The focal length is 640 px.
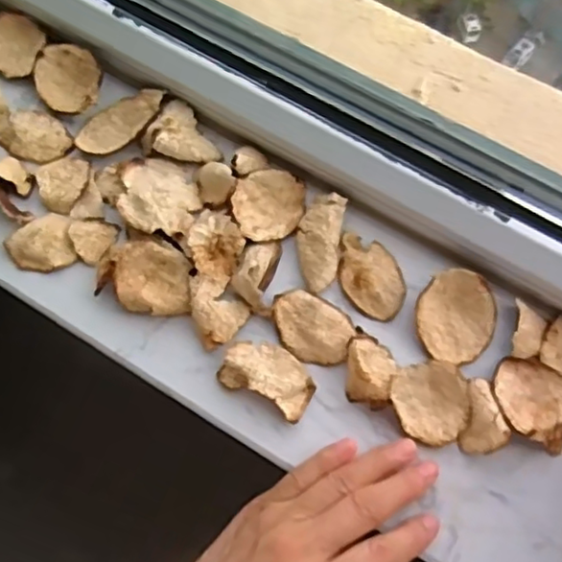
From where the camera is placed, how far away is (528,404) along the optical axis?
1.169 ft

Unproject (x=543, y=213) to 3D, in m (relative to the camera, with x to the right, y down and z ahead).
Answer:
(0.145, -0.037, 0.352)

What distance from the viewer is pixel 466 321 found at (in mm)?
371

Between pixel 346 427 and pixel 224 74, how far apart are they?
0.727ft

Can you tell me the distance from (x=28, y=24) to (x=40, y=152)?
98mm

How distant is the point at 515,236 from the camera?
0.352 meters

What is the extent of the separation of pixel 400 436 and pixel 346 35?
276 millimetres

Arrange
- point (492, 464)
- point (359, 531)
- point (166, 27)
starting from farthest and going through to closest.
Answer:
point (166, 27) → point (492, 464) → point (359, 531)

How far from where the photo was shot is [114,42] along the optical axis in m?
0.397

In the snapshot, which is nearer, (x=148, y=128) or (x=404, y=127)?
(x=404, y=127)

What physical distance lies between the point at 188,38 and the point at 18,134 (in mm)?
124

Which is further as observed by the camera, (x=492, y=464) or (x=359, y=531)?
(x=492, y=464)

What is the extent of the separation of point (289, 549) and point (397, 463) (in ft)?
0.234

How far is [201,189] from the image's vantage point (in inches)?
15.58

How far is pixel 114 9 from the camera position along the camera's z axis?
1.294ft

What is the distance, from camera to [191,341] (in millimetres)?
374

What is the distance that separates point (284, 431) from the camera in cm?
36.2

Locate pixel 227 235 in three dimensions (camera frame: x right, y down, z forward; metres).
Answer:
(-0.031, -0.026, 0.369)

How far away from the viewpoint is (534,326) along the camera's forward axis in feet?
1.192

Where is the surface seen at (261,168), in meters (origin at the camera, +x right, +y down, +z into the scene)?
(-0.012, -0.069, 0.390)

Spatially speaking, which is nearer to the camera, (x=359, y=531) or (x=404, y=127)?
(x=359, y=531)

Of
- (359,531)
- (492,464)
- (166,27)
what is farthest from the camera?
(166,27)

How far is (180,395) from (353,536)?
4.73 inches
